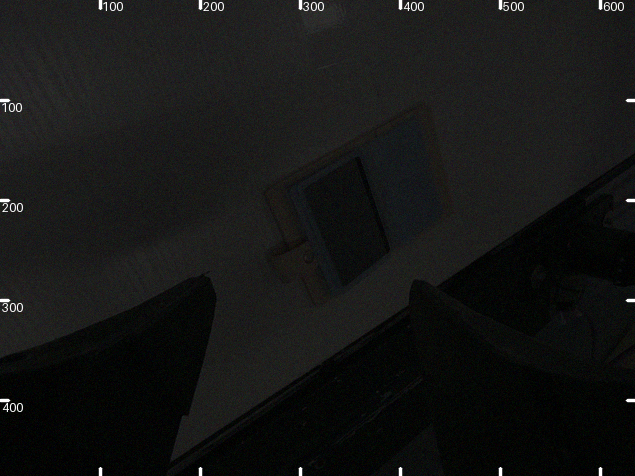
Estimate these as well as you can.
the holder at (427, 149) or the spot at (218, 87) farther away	The holder at (427, 149).
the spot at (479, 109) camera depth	35 cm.
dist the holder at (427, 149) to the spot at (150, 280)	23 cm.
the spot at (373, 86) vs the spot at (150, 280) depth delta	5 cm.
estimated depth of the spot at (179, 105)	22 cm.
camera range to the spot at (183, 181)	23 cm.
